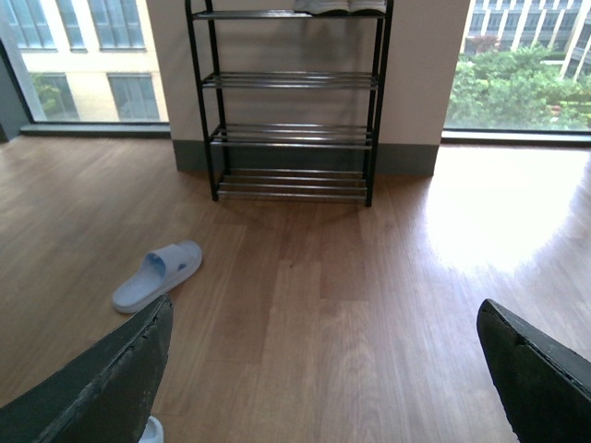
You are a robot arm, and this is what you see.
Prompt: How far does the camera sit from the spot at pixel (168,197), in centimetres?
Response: Roughly 122.7 cm.

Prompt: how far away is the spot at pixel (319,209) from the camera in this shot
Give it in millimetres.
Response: 1141 mm, roughly.

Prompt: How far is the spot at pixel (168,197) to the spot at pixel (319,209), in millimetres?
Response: Best guess: 506 mm.

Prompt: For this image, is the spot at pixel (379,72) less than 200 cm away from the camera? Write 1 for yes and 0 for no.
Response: 1

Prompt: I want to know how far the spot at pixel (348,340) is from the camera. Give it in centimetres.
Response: Approximately 71.5 cm.

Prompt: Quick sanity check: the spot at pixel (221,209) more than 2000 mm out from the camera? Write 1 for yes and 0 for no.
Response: 0

